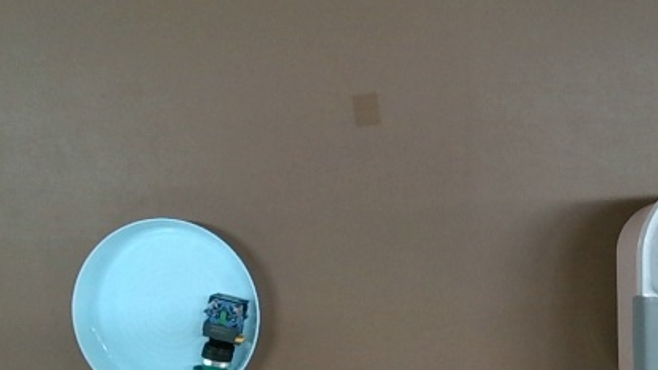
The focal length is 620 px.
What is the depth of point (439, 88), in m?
0.57
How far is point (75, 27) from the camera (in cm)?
58.6
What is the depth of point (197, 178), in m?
0.59
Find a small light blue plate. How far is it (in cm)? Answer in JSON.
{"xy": [145, 285], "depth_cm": 60.4}
